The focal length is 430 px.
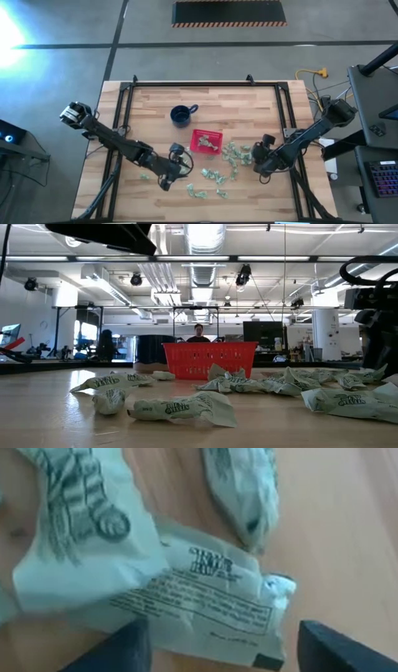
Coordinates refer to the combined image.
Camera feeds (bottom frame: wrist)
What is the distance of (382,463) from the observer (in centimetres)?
13.2

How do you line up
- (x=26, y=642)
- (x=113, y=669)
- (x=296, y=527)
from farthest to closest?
(x=296, y=527) > (x=26, y=642) > (x=113, y=669)

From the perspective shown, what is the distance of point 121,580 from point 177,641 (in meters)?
0.02

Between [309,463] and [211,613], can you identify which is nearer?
[211,613]

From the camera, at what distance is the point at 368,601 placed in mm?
125

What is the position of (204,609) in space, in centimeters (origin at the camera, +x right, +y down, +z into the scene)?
(0.1, 1.2, 10.4)

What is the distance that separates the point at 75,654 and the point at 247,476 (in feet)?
0.20

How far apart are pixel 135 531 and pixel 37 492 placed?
1.05 inches

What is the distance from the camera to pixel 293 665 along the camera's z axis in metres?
0.12

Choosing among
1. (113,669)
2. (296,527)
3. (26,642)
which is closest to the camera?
(113,669)

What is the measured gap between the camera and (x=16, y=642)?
0.10 m

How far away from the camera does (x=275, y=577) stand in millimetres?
111

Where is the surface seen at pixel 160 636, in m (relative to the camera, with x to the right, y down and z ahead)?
(-0.009, 0.018, 0.104)

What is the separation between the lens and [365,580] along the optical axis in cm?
12.6

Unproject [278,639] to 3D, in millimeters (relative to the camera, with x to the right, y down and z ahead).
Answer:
(20, 20, 109)

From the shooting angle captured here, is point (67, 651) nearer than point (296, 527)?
Yes

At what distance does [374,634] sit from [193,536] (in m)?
0.06

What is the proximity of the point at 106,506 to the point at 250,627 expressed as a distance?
4.5 cm

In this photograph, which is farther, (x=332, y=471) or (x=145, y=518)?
(x=332, y=471)

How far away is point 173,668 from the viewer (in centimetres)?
10.7

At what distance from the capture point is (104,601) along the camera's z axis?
99 mm

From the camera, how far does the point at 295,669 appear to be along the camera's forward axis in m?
0.12
